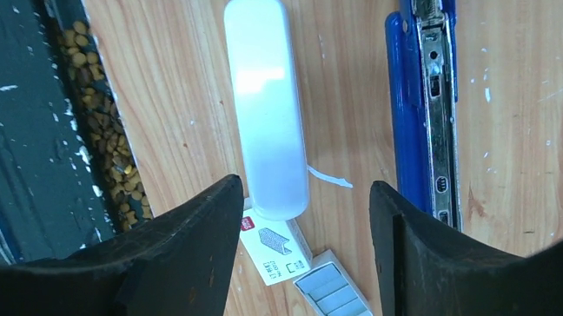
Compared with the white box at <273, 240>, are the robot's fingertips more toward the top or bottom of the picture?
Top.
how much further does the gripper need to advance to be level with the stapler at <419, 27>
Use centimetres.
Around 7.2 centimetres.
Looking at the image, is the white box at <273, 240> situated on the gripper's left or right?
Left.
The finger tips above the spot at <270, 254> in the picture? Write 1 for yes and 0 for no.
1.
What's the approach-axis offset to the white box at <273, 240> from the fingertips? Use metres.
Around 0.014 metres.
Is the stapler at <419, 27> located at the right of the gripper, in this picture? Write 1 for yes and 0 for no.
1
